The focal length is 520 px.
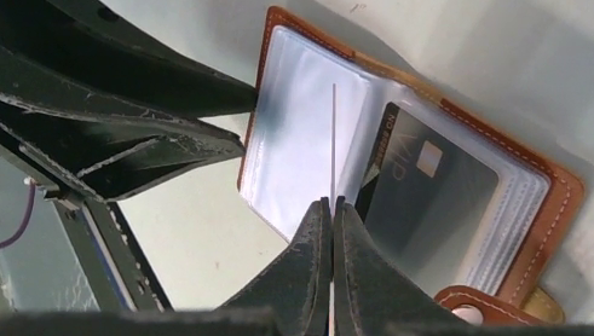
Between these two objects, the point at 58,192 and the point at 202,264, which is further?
the point at 202,264

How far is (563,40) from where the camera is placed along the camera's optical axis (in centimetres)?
15.0

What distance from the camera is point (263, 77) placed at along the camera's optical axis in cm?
24.7

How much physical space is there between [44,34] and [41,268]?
1.845 ft

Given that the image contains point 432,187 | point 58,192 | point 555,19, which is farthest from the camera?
point 58,192

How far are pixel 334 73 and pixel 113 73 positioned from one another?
4.45 inches

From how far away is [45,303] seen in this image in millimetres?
739

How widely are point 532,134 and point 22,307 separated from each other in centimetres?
91.5

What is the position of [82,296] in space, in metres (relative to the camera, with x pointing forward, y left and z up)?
(0.586, 0.230, -0.139)

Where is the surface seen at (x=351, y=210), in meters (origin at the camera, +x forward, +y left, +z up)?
(0.133, -0.014, -0.011)

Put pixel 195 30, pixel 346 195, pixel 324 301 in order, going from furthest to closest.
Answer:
pixel 195 30 > pixel 346 195 > pixel 324 301

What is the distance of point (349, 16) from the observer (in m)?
0.218

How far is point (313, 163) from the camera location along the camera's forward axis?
230 mm

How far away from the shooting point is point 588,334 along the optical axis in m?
0.032

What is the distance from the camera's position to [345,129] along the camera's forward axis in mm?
212

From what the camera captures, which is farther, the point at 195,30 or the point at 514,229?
the point at 195,30

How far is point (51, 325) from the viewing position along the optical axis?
34 mm

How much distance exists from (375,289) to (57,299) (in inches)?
26.93

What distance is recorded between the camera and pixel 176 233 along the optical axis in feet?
1.269

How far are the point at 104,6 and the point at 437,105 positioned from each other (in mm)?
163

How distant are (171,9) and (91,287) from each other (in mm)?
331

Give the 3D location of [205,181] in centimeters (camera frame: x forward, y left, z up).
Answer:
(34.0, 5.8, -0.9)

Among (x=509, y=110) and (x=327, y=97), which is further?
(x=327, y=97)
